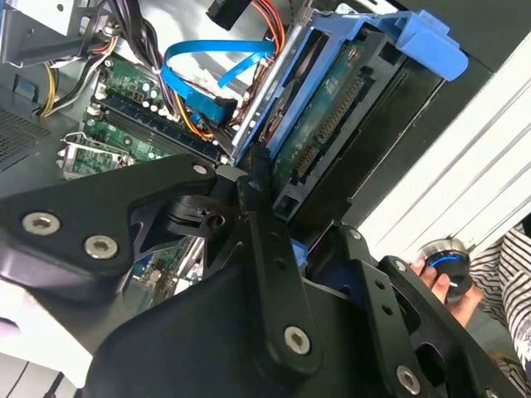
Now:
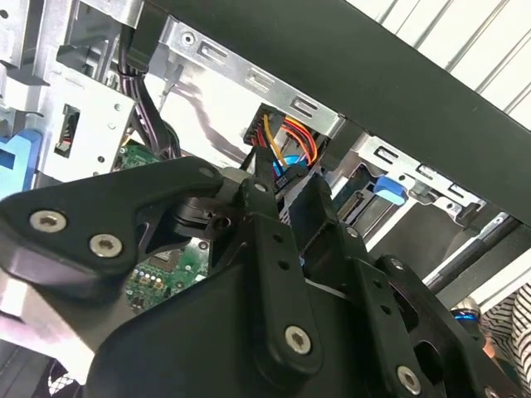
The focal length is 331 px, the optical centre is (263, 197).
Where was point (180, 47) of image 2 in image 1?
out of view
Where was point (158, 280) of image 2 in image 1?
hidden
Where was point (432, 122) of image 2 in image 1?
out of view
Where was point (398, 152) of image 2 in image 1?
out of view
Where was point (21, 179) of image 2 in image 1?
out of view
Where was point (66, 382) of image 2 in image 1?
hidden
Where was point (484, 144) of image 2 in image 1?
out of view
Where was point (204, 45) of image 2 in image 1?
out of view
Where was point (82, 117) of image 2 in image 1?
out of view
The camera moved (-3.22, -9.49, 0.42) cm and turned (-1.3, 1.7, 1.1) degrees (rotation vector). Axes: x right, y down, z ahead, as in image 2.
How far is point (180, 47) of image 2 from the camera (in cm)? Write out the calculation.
In image 1: out of view, so can't triangulate
Depth by eye ≈ 13.4 cm
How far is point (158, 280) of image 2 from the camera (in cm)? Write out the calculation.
In image 1: hidden, so can't triangulate
Depth by eye ≈ 40.5 cm
